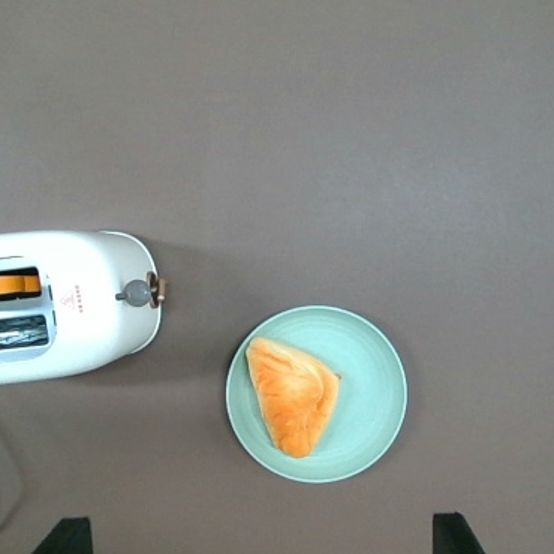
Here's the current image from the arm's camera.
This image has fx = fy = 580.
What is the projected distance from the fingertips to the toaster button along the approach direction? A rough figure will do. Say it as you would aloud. Fourteen inches
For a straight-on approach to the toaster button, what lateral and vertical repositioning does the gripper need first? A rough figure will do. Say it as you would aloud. Left by six inches; up by one inch
